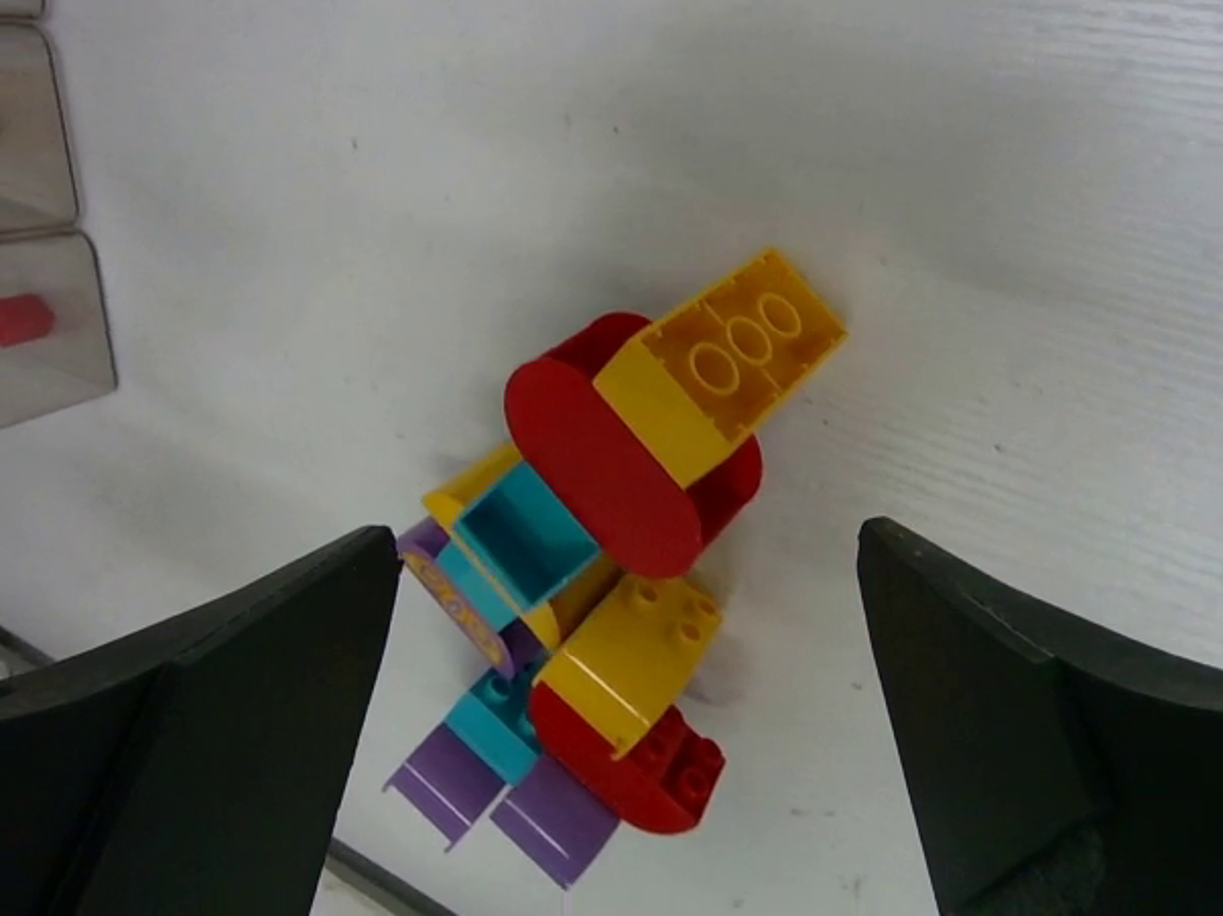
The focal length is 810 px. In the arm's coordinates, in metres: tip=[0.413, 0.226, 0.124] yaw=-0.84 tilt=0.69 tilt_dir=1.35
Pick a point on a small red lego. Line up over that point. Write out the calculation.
Small red lego: at (657, 789)
Spot straight below the gripper: (690, 481)
Offset right in the picture: about -0.018 m
Offset up in the picture: about -0.106 m
Picture right, in the arm's axes = (cos(yaw), sin(yaw)) = (cos(-0.84), sin(-0.84)) = (0.667, -0.745)
Picture up, in the arm's axes = (-sin(yaw), cos(yaw)) = (0.745, 0.667)
Move = offset right * picture right + offset up * picture up = -0.018 * (0.667, -0.745) + (-0.106) * (0.745, 0.667) = (-0.091, -0.057) m
Goal = tip + move = (0.413, 0.226) + (-0.091, -0.057) = (0.322, 0.169) m
Distance to move = sqrt((-0.091)^2 + (-0.057)^2) = 0.107 m
Lined up before moving (within 0.02 m)? 0.107 >= 0.02, so no
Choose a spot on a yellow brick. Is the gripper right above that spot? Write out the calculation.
Yellow brick: at (630, 661)
Spot straight below the gripper: (690, 481)
Offset right in the picture: about -0.023 m
Offset up in the picture: about -0.060 m
Picture right, in the arm's axes = (cos(yaw), sin(yaw)) = (cos(-0.84), sin(-0.84)) = (0.667, -0.745)
Picture up, in the arm's axes = (-sin(yaw), cos(yaw)) = (0.745, 0.667)
Move = offset right * picture right + offset up * picture up = -0.023 * (0.667, -0.745) + (-0.060) * (0.745, 0.667) = (-0.060, -0.023) m
Goal = tip + move = (0.413, 0.226) + (-0.060, -0.023) = (0.353, 0.203) m
Distance to move = sqrt((-0.060)^2 + (-0.023)^2) = 0.064 m
Lined up (within 0.02 m)? 0.064 >= 0.02, so no
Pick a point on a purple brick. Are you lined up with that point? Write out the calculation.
Purple brick: at (557, 823)
Spot straight below the gripper: (690, 481)
Offset right in the picture: about -0.045 m
Offset up in the picture: about -0.119 m
Picture right, in the arm's axes = (cos(yaw), sin(yaw)) = (cos(-0.84), sin(-0.84)) = (0.667, -0.745)
Picture up, in the arm's axes = (-sin(yaw), cos(yaw)) = (0.745, 0.667)
Move = offset right * picture right + offset up * picture up = -0.045 * (0.667, -0.745) + (-0.119) * (0.745, 0.667) = (-0.119, -0.046) m
Goal = tip + move = (0.413, 0.226) + (-0.119, -0.046) = (0.294, 0.180) m
Distance to move = sqrt((-0.119)^2 + (-0.046)^2) = 0.128 m
Lined up (within 0.02 m)? 0.128 >= 0.02, so no
